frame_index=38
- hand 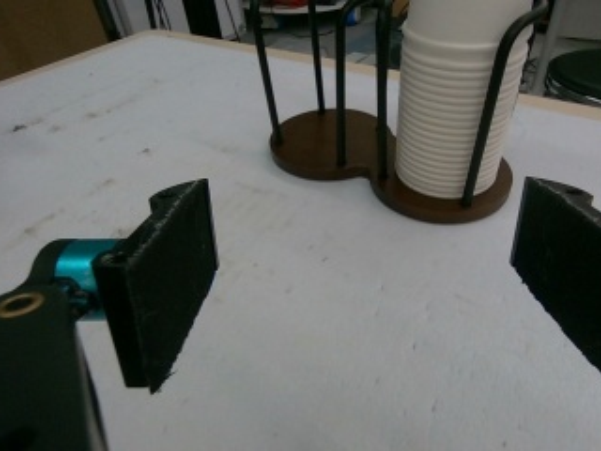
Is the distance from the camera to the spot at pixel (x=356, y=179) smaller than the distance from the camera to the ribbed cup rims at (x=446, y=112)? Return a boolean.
false
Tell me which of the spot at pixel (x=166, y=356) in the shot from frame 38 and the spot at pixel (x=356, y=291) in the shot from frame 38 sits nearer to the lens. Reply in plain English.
Should be the spot at pixel (x=166, y=356) in the shot from frame 38.
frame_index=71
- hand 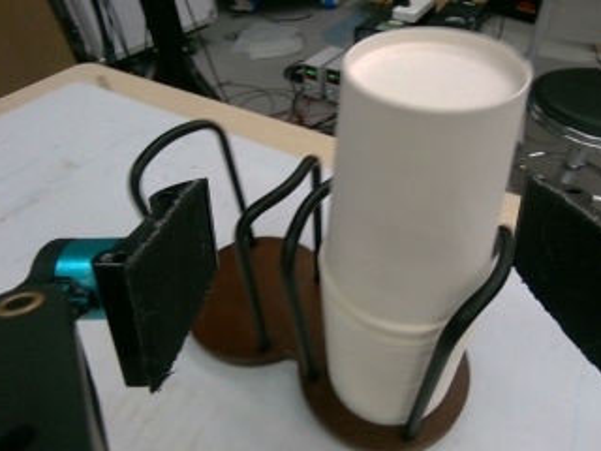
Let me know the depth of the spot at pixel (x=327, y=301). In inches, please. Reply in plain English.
Close to 7.2 inches.
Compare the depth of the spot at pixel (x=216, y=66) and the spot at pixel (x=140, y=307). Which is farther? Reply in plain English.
Probably the spot at pixel (x=216, y=66).
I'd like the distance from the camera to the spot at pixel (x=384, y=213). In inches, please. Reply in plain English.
Somewhere near 5.2 inches.
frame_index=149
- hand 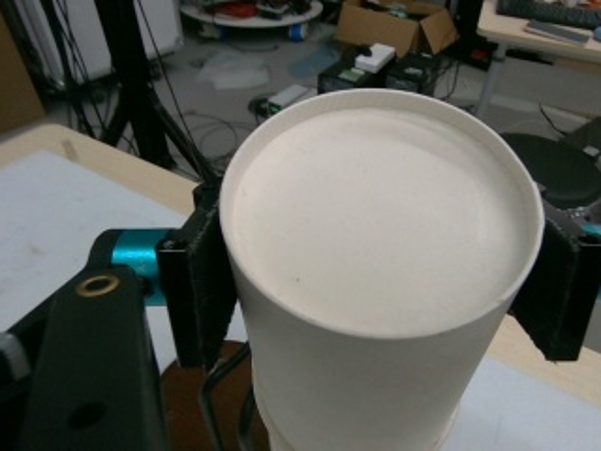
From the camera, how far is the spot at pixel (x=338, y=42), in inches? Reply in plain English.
Depth: 111.1 inches.
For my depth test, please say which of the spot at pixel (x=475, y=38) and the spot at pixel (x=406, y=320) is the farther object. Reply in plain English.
The spot at pixel (x=475, y=38) is further.
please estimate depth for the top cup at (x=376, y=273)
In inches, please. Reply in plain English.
Somewhere near 2.9 inches.
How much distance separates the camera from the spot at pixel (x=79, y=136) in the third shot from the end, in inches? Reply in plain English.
About 16.8 inches.
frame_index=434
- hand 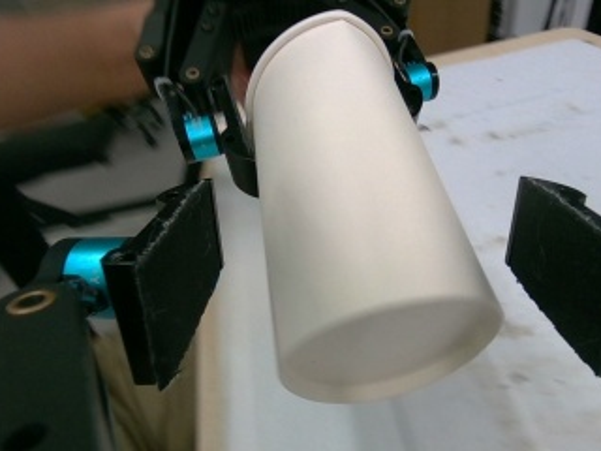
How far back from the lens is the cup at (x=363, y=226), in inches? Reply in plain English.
3.2 inches or so.
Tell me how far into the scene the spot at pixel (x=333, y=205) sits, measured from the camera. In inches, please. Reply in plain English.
About 3.4 inches.
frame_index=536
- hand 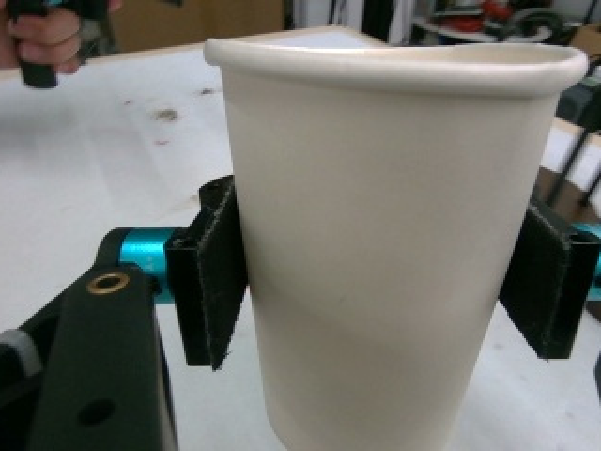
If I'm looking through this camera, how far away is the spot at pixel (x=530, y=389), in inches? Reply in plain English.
About 7.5 inches.
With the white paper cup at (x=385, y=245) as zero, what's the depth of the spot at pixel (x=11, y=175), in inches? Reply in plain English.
Estimated 10.4 inches.
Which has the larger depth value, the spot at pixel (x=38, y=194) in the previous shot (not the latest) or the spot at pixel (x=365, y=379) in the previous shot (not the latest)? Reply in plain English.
Farther: the spot at pixel (x=38, y=194) in the previous shot (not the latest)
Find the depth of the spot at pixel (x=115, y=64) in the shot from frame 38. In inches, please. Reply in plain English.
22.8 inches, roughly.
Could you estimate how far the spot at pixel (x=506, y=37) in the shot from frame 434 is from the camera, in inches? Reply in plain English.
About 69.3 inches from the camera.
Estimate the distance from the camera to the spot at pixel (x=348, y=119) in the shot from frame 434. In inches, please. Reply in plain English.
I'd estimate 4.5 inches.
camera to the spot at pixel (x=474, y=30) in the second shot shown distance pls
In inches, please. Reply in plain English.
About 61.4 inches from the camera.
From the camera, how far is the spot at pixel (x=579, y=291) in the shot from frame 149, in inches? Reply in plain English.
It's roughly 3.0 inches from the lens.
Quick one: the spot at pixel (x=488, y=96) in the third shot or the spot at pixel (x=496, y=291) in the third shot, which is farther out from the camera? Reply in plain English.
The spot at pixel (x=488, y=96) in the third shot, by depth.
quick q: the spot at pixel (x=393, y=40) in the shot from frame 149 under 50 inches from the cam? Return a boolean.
false
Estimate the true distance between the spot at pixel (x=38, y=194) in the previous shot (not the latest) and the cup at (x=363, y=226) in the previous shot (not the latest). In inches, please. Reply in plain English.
~72.6 inches
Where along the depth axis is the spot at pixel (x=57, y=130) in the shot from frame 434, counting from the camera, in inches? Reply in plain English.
Roughly 16.2 inches.
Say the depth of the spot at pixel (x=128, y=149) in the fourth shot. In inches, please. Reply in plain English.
Depth: 70.9 inches.
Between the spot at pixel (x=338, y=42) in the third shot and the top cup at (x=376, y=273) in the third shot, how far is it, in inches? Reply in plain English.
Around 119.8 inches, point to point.
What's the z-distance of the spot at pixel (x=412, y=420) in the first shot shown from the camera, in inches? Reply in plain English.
The camera is 7.2 inches from the spot at pixel (x=412, y=420) in the first shot shown.
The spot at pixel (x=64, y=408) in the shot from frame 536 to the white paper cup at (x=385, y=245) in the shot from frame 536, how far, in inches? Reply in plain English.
Around 1.8 inches, point to point.
